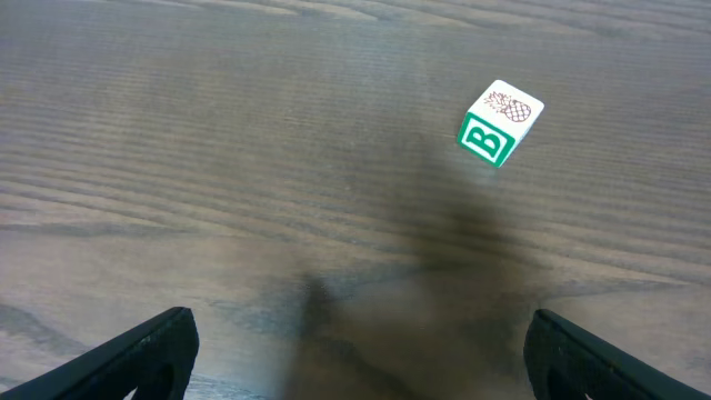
Query: Quick one: depth of the cube near 502,115? Round it.
Result: 7 inches
Query: i wonder if the cube near 502,115 is wider than 0.51 inches
(yes/no)
Result: yes
